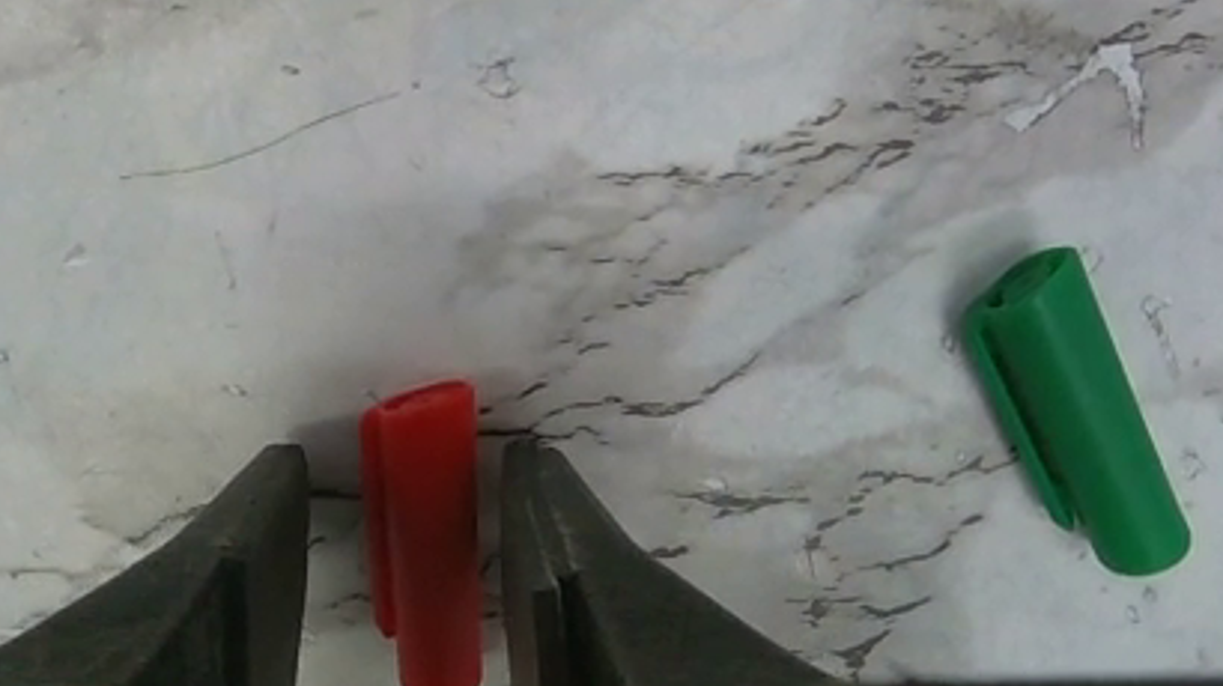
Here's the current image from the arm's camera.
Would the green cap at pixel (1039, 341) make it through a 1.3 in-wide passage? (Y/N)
Y
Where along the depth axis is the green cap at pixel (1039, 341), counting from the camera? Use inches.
5.3
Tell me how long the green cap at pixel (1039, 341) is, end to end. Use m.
0.041
